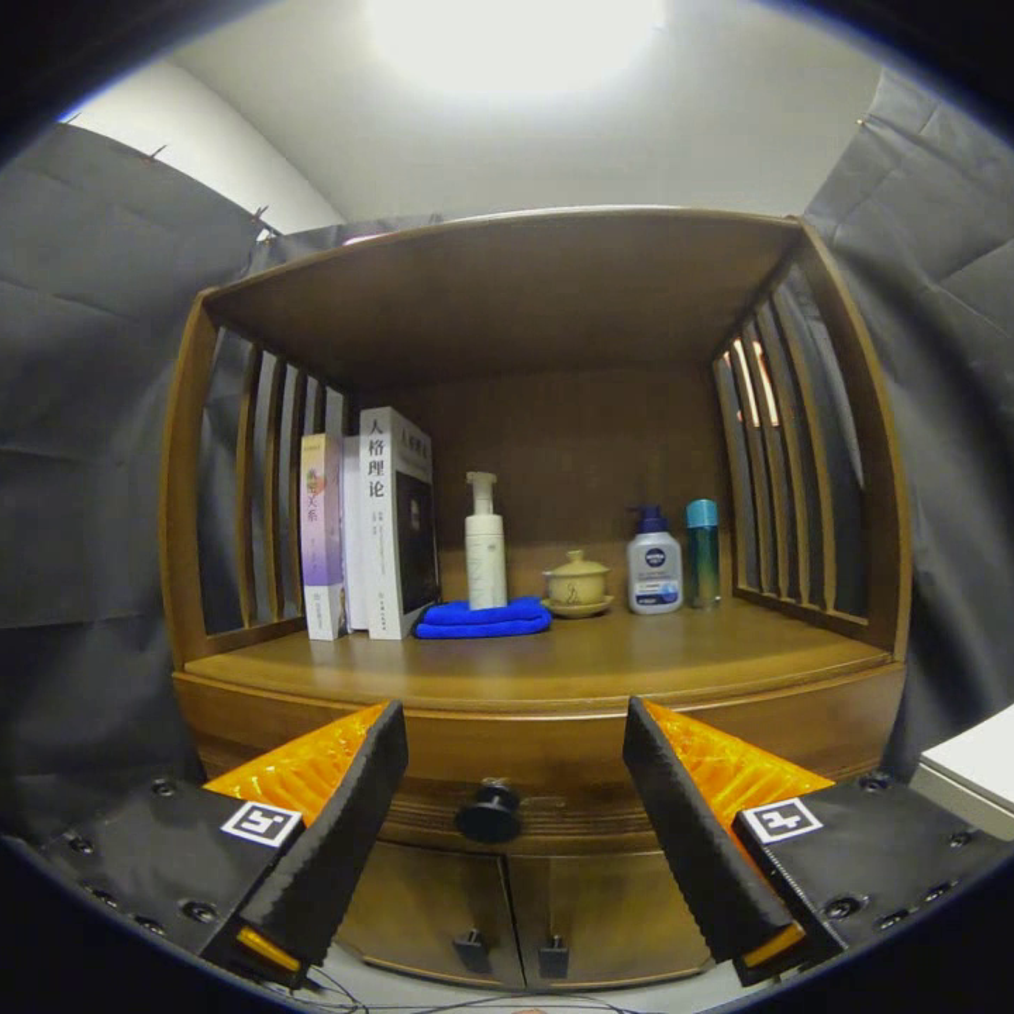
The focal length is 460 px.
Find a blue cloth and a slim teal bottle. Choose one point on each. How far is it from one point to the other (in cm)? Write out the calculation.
Blue cloth: pixel (520, 617), depth ≈ 44.6 cm
Slim teal bottle: pixel (702, 511), depth ≈ 48.9 cm
Gap across the image ≈ 23.6 cm
Depth gap = 48.9 - 44.6 = 4.3 cm
Straight-line distance = √(gap across the image² + depth gap²) = √(23.6² + 4.3²) = 24.0 cm
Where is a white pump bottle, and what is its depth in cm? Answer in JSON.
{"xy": [483, 523], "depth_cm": 51.0}
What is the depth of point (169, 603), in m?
0.286
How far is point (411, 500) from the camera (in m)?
0.508
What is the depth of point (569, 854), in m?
0.241
